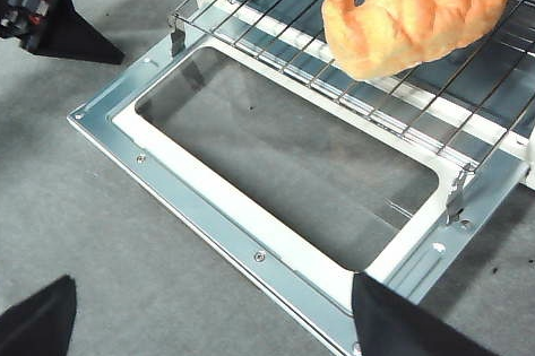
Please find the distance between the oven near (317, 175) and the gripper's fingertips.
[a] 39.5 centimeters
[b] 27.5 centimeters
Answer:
b
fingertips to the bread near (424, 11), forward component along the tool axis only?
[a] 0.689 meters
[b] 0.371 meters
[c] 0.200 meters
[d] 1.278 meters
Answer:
c
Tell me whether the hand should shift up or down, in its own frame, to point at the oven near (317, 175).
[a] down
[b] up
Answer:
a
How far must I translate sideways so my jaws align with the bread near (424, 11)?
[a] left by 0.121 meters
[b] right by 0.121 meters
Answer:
b
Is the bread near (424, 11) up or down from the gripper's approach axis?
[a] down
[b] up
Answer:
b
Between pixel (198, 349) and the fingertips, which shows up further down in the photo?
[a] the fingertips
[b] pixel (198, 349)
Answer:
b
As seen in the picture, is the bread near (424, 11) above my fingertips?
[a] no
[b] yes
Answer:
b
